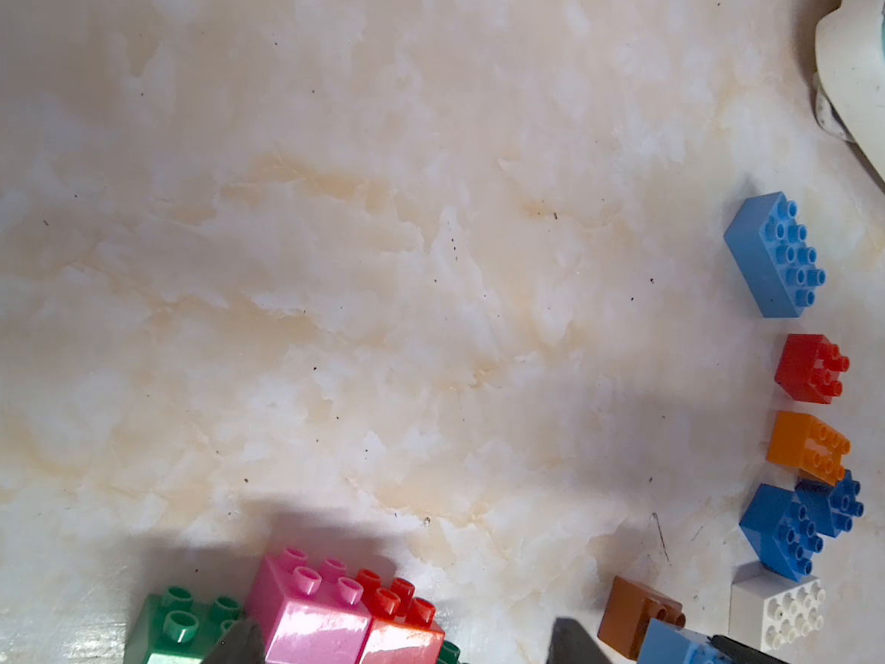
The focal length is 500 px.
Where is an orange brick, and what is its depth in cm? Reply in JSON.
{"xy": [807, 445], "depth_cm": 30.9}
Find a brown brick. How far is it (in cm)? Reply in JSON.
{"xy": [637, 615], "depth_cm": 25.0}
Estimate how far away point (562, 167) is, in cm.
23.0
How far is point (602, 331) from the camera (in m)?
0.25
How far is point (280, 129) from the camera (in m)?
0.17
